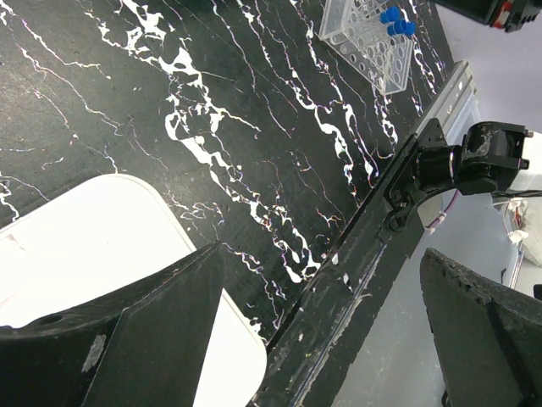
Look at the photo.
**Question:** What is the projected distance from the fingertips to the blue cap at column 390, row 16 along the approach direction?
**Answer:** 30.3 centimeters

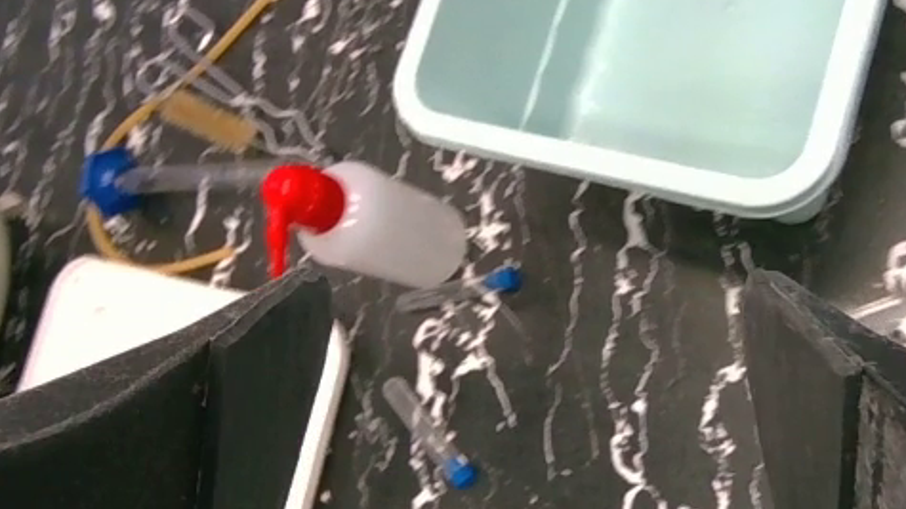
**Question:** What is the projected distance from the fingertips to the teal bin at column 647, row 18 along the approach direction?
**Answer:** 33.7 centimeters

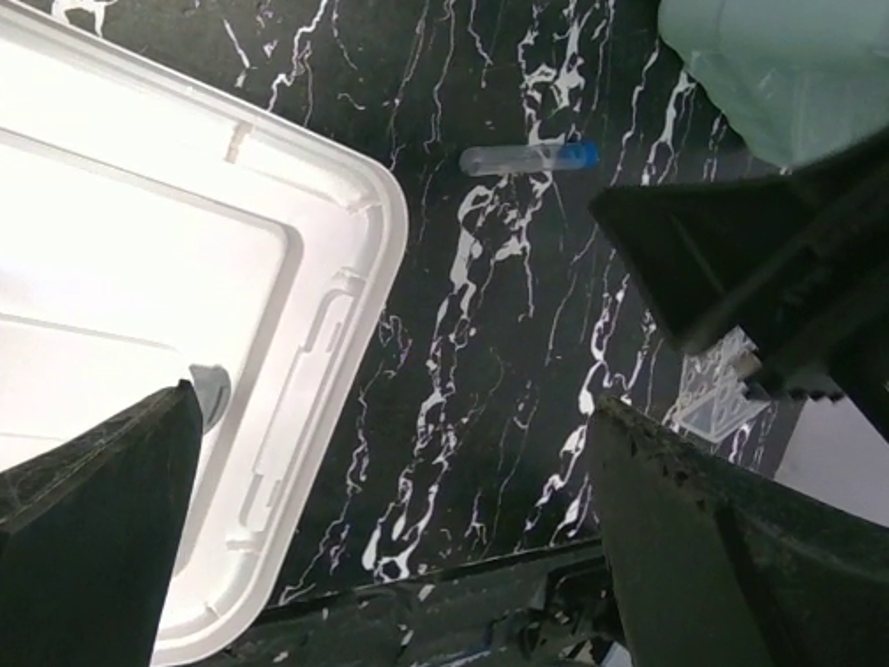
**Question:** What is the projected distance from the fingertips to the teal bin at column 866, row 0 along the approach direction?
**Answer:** 20.3 centimeters

